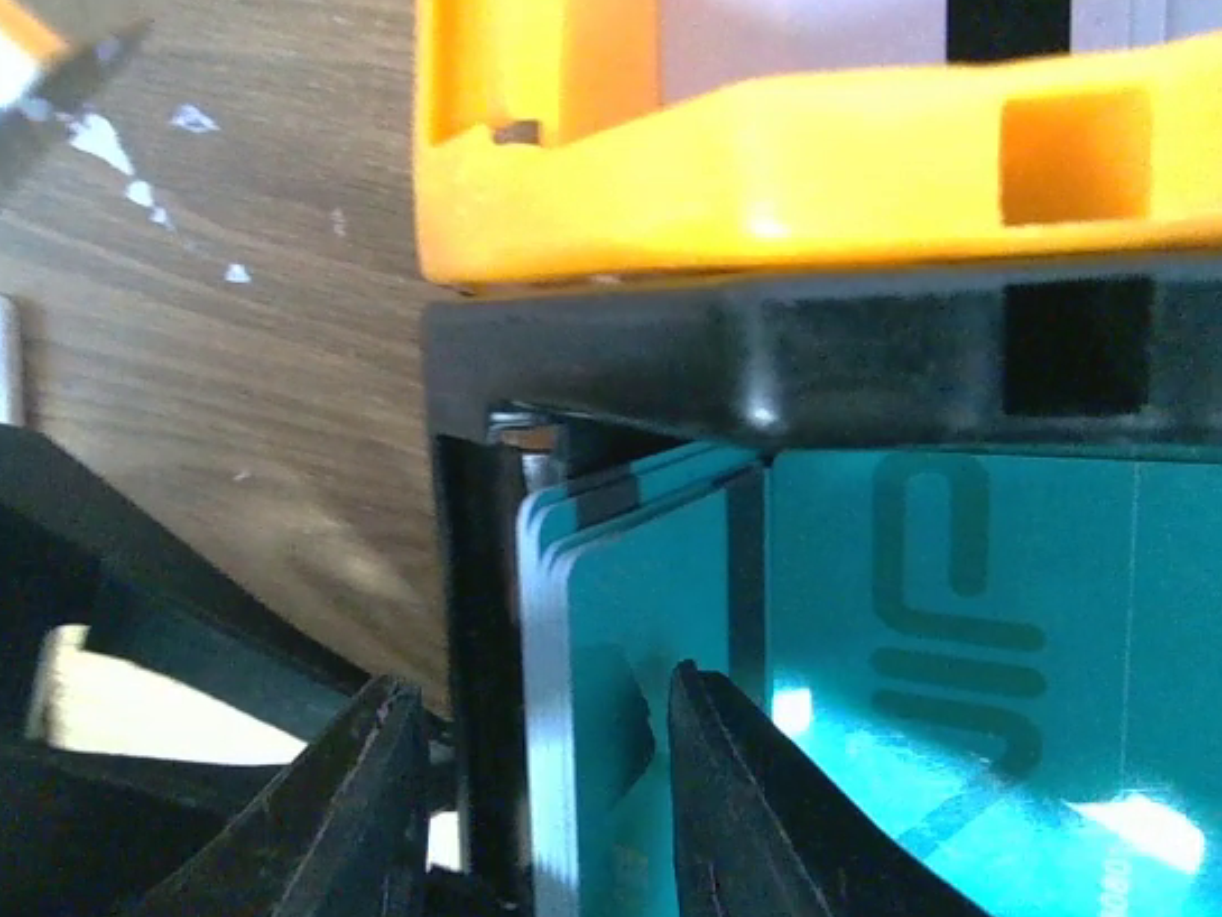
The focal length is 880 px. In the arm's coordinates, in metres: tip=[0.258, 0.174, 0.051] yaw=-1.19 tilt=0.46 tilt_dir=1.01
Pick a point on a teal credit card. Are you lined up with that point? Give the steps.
Teal credit card: pixel (1016, 653)
Going straight down, the gripper lands at: (548, 722)
Offset right in the picture ≈ 0.052 m
Offset up in the picture ≈ 0.003 m
Picture right, in the arm's axes = (cos(yaw), sin(yaw)) = (cos(-1.19), sin(-1.19)) = (0.372, -0.928)
Picture up, in the arm's axes = (-sin(yaw), cos(yaw)) = (0.928, 0.372)
Move = offset right × picture right + offset up × picture up = 0.052 × (0.372, -0.928) + 0.003 × (0.928, 0.372) = (0.022, -0.047) m
New position = tip + move = (0.258, 0.174) + (0.022, -0.047) = (0.280, 0.127) m
Length of the move = √(0.022² + (-0.047)²) = 0.052 m
Lined up (within 0.02 m)? 0.052 ≥ 0.02, so no
